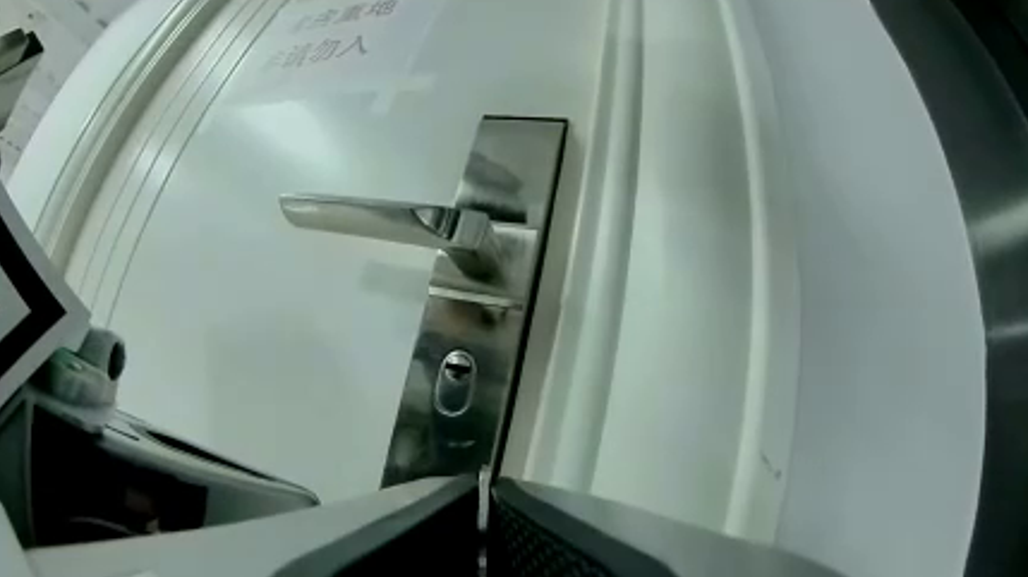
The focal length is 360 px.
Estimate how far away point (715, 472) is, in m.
0.14
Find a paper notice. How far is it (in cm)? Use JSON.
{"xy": [327, 32], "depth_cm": 38.3}
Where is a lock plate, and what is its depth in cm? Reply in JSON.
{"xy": [470, 307], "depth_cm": 22.0}
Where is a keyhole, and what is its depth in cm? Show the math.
Location: (454, 386)
Edge pixels: (450, 415), (459, 351)
Span in pixels = √((459 - 450)² + (415 - 351)²) = 65 px
Physical span ≈ 3.8 cm
Depth = focal length × physical span / span in pixels = 360 × 3.8 / 65 = 21.0 cm
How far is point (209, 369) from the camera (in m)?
0.26
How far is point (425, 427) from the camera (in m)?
0.21
